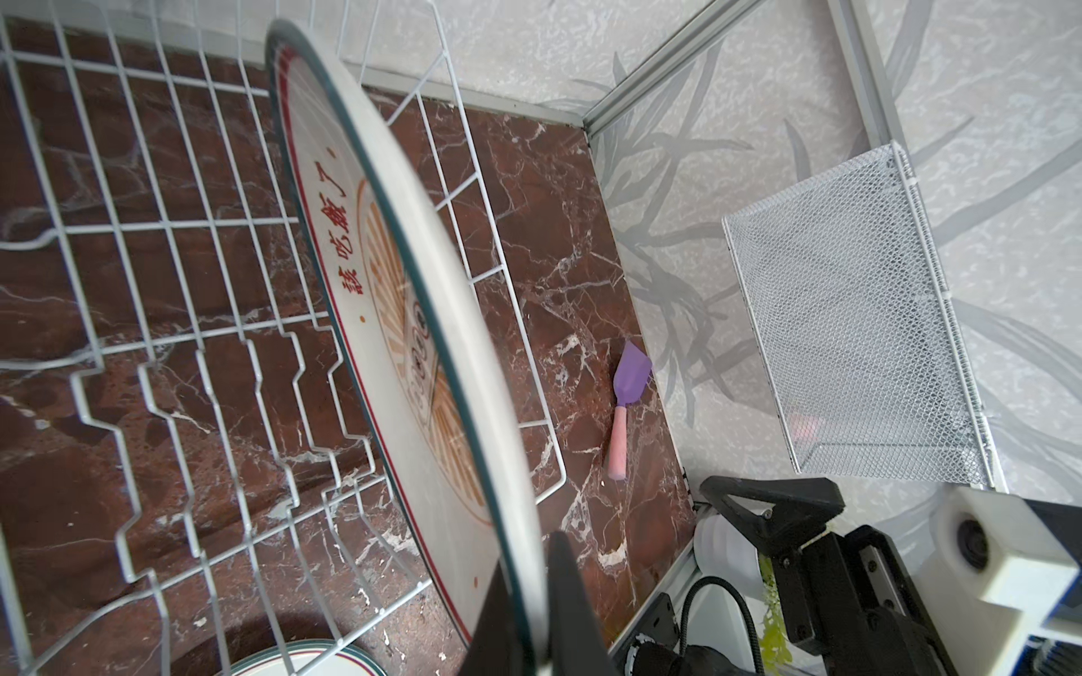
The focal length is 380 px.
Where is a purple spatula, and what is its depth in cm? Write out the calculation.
Position in the image: (633, 372)
Edge pixels: (608, 474), (638, 349)
Size in pixels = √((638 − 608)² + (474 − 349)²) = 129 px
Physical size ≈ 19.4 cm
Distance from the camera = focal length × physical size / size in pixels = 380 × 19.4 / 129 = 57.1 cm
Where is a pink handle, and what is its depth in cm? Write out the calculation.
Position in the image: (617, 444)
Edge pixels: (617, 406), (617, 480)
Size in pixels = 480 − 406 = 74 px
Physical size ≈ 10.2 cm
Distance from the camera = focal length × physical size / size in pixels = 380 × 10.2 / 74 = 52.4 cm
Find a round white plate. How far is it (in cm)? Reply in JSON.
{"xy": [302, 651], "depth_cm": 28.5}
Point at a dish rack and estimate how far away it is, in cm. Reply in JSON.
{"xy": [347, 510], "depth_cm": 34.1}
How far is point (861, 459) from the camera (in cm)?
52.8
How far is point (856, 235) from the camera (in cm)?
48.4
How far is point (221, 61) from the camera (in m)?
0.344
